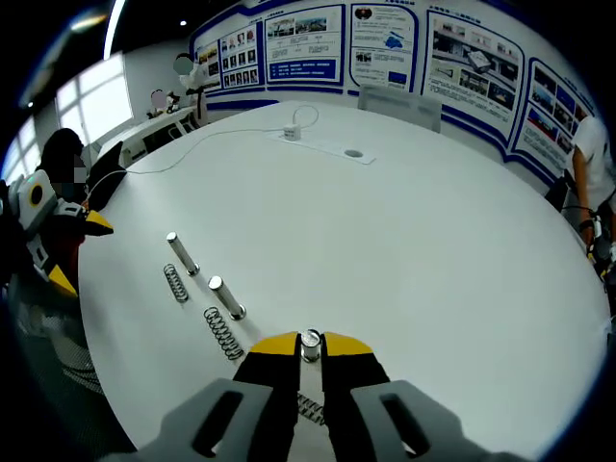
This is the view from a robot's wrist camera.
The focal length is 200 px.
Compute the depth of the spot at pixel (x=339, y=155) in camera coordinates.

16.2 inches

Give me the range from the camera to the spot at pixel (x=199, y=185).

13.3 inches

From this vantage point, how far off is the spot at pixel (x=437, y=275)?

8.0 inches

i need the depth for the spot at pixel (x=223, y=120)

28.3 inches

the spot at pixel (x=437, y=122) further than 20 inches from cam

yes

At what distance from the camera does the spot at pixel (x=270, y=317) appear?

6.9 inches

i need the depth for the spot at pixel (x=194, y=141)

21.3 inches

